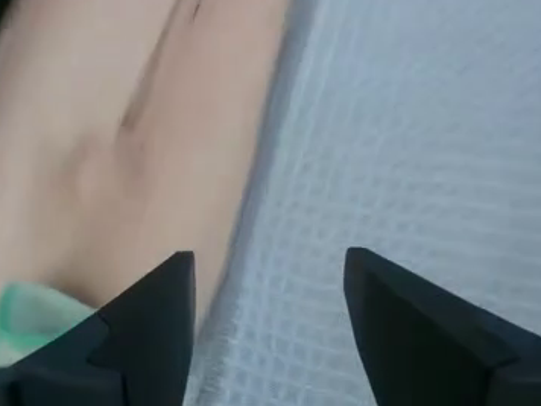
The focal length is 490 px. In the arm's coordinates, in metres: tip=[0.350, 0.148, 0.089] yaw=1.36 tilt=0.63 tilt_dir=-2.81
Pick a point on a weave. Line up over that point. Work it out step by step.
Weave: pixel (476, 90)
Where the gripper would land: (329, 274)
Gap right in the picture: about 0.057 m
Gap up in the picture: about 0.066 m
Picture right, in the arm's axes = (cos(yaw), sin(yaw)) = (cos(1.36), sin(1.36)) = (0.209, 0.978)
Picture up, in the arm's axes = (-sin(yaw), cos(yaw)) = (-0.978, 0.209)
Move = gap right * picture right + gap up * picture up = 0.057 * (0.209, 0.978) + 0.066 * (-0.978, 0.209) = (-0.053, 0.070) m
Target = tip + move = (0.350, 0.148) + (-0.053, 0.070) = (0.297, 0.218) m
Length of the move = sqrt((-0.053)^2 + 0.070^2) = 0.088 m
Lined up to begin with (within 0.02 m)? 0.088 >= 0.02, so no
